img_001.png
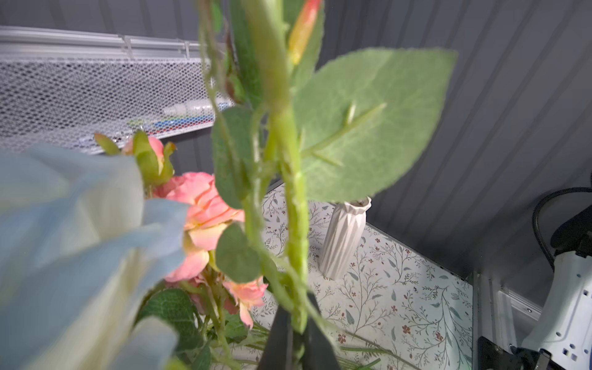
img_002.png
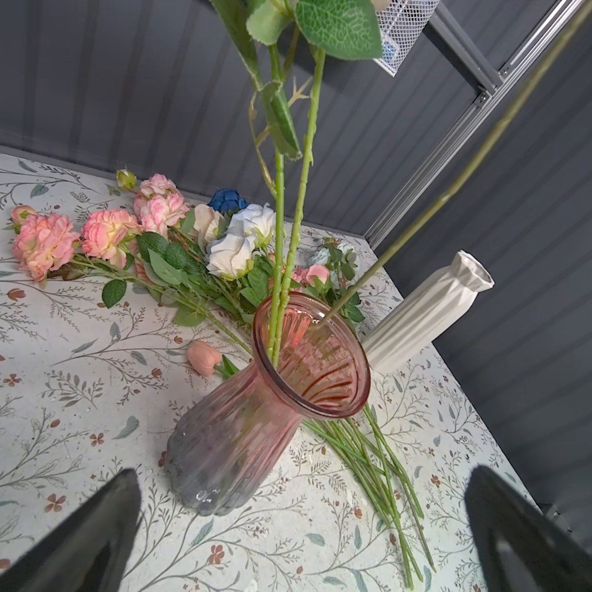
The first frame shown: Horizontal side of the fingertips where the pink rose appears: left
